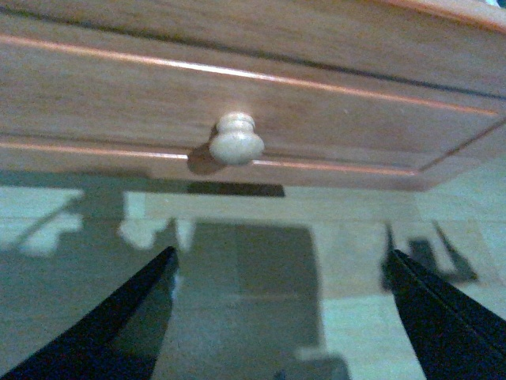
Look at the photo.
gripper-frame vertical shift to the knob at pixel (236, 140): Up 24 millimeters.
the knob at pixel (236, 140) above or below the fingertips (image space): Above.
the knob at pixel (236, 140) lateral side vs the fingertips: Left.
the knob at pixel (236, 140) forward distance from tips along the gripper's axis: 45 millimeters.
